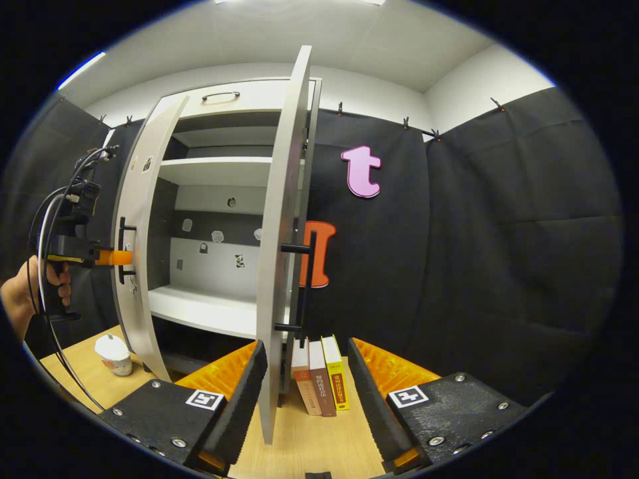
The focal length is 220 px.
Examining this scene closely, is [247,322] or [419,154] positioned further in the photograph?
[419,154]

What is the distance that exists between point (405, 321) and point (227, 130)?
1.078 m

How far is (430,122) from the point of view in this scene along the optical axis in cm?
117.2

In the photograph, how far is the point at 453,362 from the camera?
568mm

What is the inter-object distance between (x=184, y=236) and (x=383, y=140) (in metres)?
0.970

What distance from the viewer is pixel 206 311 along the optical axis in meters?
0.520

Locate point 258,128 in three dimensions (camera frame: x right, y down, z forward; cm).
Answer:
(-16.7, -36.1, 51.2)

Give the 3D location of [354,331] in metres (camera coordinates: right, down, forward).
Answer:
(0.158, 0.451, 0.834)

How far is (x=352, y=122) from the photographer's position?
0.856 meters

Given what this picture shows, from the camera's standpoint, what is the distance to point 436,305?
30.28 inches

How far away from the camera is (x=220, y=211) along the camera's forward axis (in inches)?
26.09

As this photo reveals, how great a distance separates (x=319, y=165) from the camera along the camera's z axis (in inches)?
33.06

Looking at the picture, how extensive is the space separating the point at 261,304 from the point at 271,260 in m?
0.045

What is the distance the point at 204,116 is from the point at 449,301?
109.1 centimetres

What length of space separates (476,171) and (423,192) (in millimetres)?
289

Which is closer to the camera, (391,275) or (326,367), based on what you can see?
(326,367)

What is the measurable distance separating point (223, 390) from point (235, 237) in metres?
0.653

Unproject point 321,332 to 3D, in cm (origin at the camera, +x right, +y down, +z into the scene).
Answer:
(1.3, 45.4, 83.1)

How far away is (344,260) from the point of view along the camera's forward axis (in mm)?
844

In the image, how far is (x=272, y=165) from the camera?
17.3 cm
